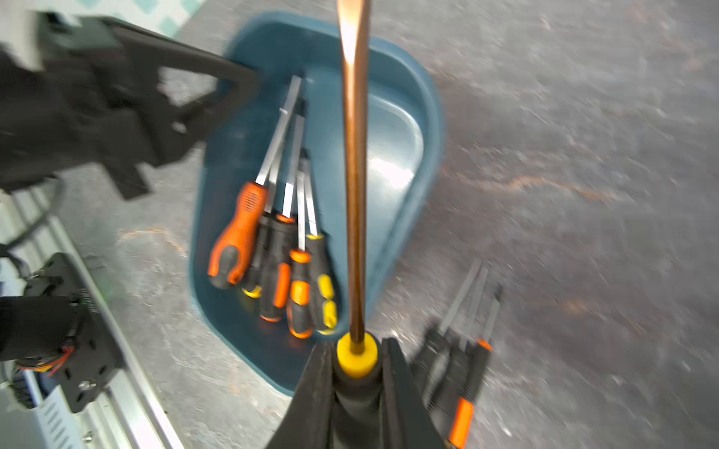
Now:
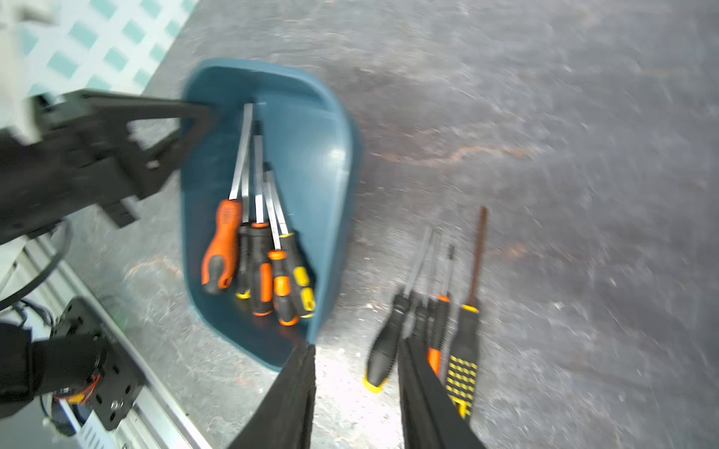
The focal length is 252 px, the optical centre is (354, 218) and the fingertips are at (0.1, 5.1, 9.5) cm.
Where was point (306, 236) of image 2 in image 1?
[336, 240]
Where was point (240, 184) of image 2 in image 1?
[270, 168]
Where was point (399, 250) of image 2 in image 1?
[437, 276]
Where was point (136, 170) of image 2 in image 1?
[158, 130]
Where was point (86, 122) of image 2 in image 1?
[108, 55]
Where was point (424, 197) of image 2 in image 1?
[473, 223]
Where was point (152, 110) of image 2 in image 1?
[189, 61]
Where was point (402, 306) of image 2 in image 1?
[436, 343]
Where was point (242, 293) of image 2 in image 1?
[250, 291]
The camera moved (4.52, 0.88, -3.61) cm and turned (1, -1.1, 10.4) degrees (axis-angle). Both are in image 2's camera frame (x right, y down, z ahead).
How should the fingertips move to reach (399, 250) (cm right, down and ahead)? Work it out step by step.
Same point in image 1: (437, 276)
Lens distortion: small
Corrected for the turn = (437, 276) rotated by (-1, 1.1, -10.4) degrees = (452, 264)
Shift in x = 452 - 399 = 53 px
Pixels from centre = 452 - 354 = 98 px
Depth = (focal length · move right - pixels from centre · move ahead) / shift = (252 · 4.52 - 98 · (-3.61)) / 53 = (1139.04 - (-353.78)) / 53 = 1492.82 / 53 = 28.2 cm
Right of the camera ≈ 5.1 cm
Down from the camera ≈ 3.3 cm
Offset = (right, down, depth) - fingertips = (5.1, 3.3, 28.2) - (0.1, 5.1, 9.5) = (5.0, -1.8, 18.7) cm
Between the fingers? no
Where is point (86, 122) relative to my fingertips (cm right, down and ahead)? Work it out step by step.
Same point in image 1: (108, 55)
Lens distortion: small, but non-square pixels can throw off triangulation
Estimated depth ≈ 15.4 cm
Right of the camera ≈ -16.5 cm
Down from the camera ≈ -5.5 cm
Offset = (right, down, depth) - fingertips = (-16.5, -5.5, 15.4) - (0.1, 5.1, 9.5) = (-16.6, -10.6, 5.9) cm
Between the fingers? no
